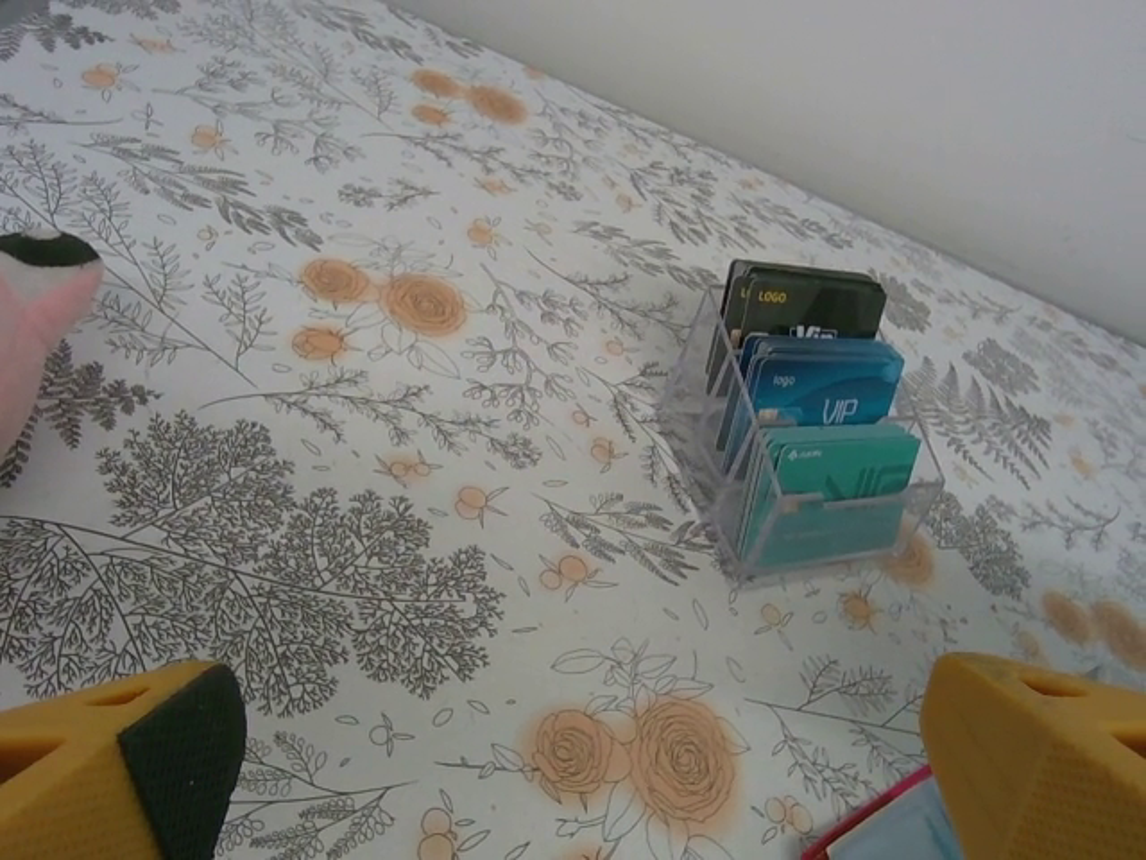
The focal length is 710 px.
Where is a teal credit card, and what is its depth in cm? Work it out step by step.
Pixel: (862, 461)
Edge pixels: (825, 426), (832, 555)
Apparent size = sqrt((832 - 825)**2 + (555 - 426)**2) = 129 px
Real size ~ 5.9 cm
Distance from the camera = focal length * real size / apparent size = 710 * 5.9 / 129 = 32.5 cm
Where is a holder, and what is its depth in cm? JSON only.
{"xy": [806, 533], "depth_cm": 30.0}
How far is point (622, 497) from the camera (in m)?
0.306
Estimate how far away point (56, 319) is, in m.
0.202
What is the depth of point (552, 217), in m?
0.408
